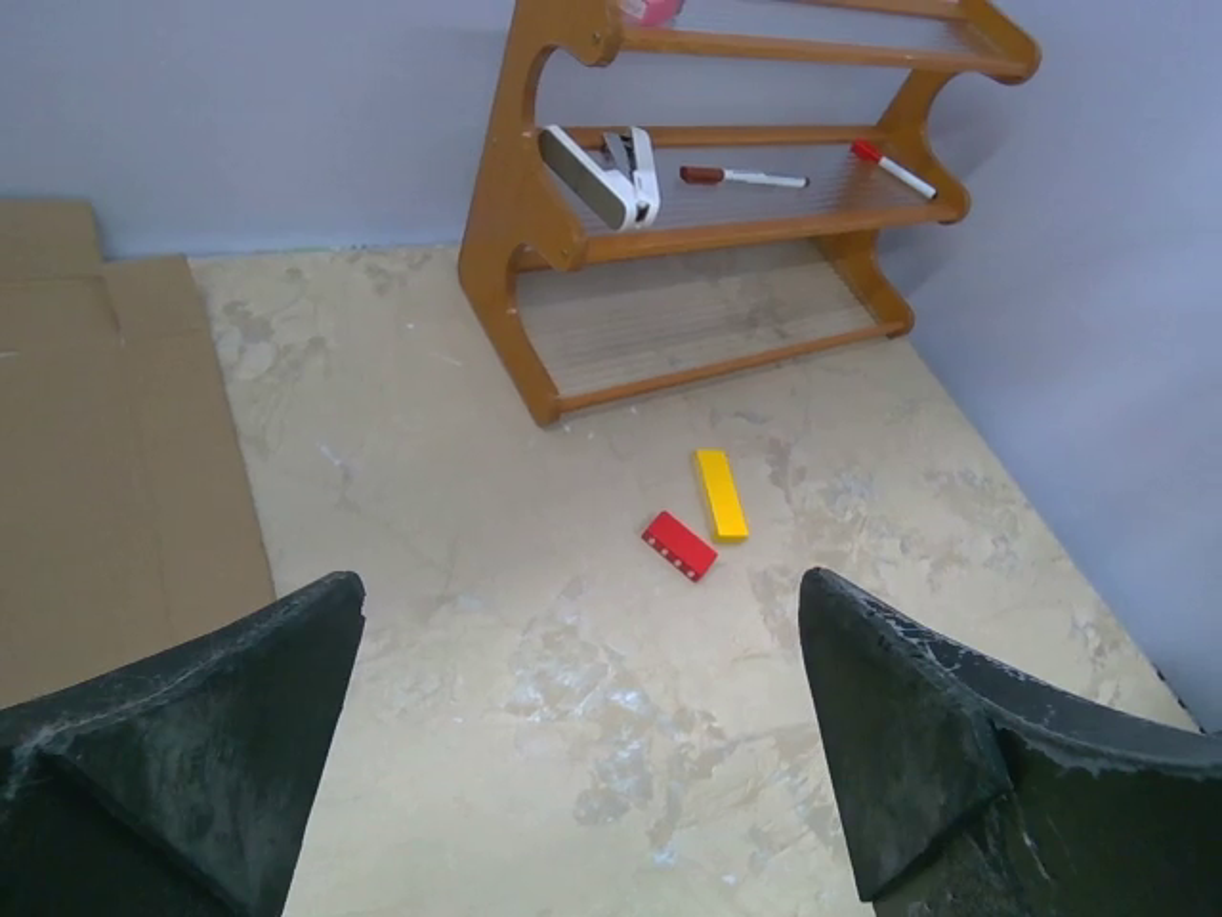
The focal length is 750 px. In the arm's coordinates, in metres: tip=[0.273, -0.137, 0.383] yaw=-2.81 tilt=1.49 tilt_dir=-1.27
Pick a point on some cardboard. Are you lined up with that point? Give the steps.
Cardboard: pixel (134, 553)
Where the gripper would land if lowered straight down: (394, 877)
Error right in the picture: about -0.194 m
Error up in the picture: about 0.174 m
Picture right, in the arm's axes = (cos(yaw), sin(yaw)) = (cos(-2.81), sin(-2.81)) = (-0.946, -0.326)
Picture up, in the arm's axes = (-sin(yaw), cos(yaw)) = (0.326, -0.946)
Move = error right * picture right + error up * picture up = -0.194 * (-0.946, -0.326) + 0.174 * (0.326, -0.946) = (0.240, -0.101) m
Goal = tip + move = (0.273, -0.137) + (0.240, -0.101) = (0.513, -0.238) m
Length of the move = sqrt(0.240^2 + (-0.101)^2) = 0.260 m
Lined up (within 0.02 m)? 0.260 >= 0.02, so no
